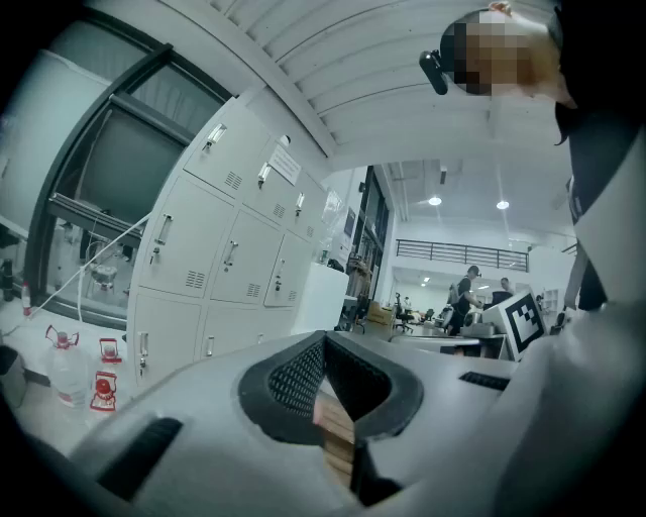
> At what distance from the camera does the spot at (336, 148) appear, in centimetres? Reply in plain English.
The range from the camera to the spot at (336, 148) is 184.8 centimetres.
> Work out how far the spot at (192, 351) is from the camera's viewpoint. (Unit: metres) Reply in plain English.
The camera sees the spot at (192, 351) at a depth of 0.487 metres.
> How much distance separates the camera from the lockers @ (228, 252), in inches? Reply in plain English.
In camera coordinates, the lockers @ (228, 252) has a depth of 24.6 inches.
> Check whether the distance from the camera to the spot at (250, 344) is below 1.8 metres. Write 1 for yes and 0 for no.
1
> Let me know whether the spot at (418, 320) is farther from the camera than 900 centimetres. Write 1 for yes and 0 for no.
0
